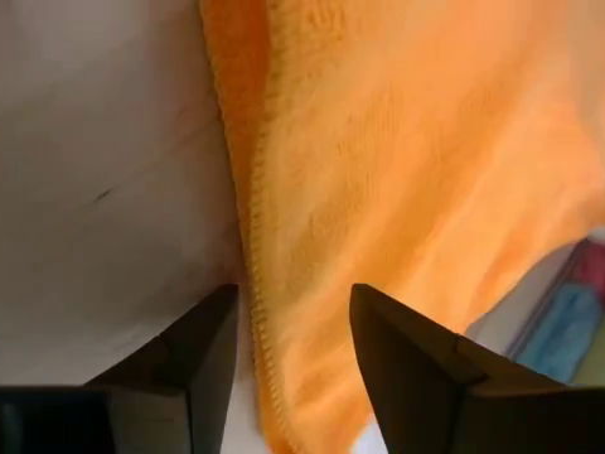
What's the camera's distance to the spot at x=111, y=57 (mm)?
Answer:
About 66 mm
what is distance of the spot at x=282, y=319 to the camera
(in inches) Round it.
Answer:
About 4 in
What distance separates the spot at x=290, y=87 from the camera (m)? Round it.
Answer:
About 0.09 m
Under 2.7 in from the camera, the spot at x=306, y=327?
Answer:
Nope
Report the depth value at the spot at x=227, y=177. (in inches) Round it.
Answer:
About 4 in
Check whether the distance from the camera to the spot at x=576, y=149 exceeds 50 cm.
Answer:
Nope
